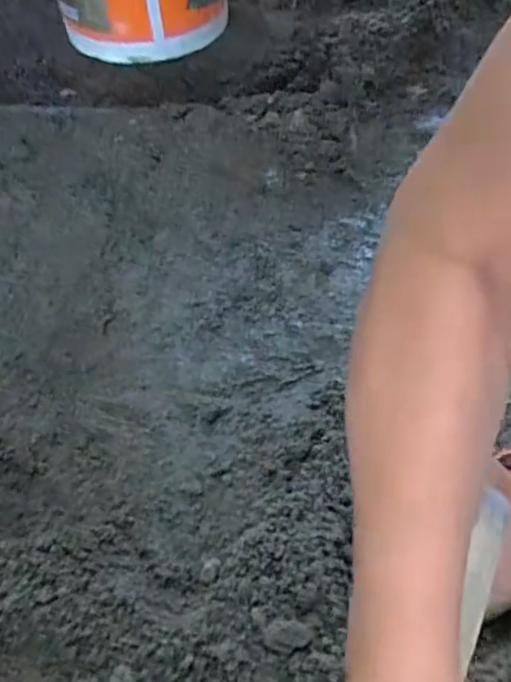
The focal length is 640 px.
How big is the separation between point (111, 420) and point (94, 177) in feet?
1.151

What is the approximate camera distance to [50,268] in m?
0.732

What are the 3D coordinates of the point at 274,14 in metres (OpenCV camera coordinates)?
(0.032, -0.544, 1.020)

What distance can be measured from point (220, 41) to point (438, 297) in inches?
32.17

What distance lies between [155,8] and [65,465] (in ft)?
2.185

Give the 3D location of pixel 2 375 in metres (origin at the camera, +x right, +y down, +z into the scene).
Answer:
(-0.256, 0.034, 0.657)

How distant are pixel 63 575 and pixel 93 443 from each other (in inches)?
5.69

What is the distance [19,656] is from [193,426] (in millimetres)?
231

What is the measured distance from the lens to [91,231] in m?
0.764

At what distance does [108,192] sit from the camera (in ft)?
2.606

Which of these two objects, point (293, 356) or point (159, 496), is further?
point (293, 356)

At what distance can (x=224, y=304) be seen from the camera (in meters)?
0.698

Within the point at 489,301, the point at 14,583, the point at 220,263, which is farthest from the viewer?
the point at 220,263

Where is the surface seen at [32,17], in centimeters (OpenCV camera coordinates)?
(-35.9, -52.1, 99.7)

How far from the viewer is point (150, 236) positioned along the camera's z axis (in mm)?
759

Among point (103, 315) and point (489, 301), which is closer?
point (489, 301)

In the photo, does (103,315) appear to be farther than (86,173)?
No

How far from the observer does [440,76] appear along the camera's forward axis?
854mm

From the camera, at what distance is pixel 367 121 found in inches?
31.93

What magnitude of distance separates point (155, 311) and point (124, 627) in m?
0.332

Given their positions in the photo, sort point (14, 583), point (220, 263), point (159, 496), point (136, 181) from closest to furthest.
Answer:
point (14, 583), point (159, 496), point (220, 263), point (136, 181)

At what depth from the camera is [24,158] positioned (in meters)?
0.827

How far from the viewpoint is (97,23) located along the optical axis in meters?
0.912
